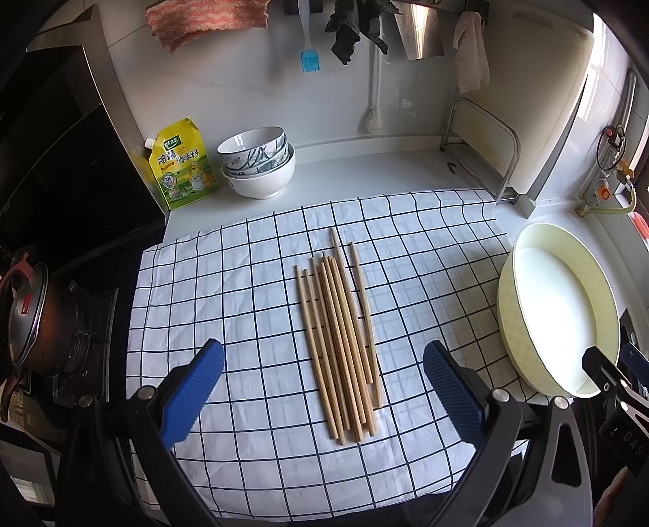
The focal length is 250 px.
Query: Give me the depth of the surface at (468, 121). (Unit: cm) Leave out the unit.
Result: 39.8
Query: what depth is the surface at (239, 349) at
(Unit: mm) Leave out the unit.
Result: 298
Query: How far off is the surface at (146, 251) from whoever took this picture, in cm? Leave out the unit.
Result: 38.1
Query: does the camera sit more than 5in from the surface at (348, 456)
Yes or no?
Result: yes
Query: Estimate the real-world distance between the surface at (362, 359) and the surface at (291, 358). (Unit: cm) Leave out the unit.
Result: 8.5
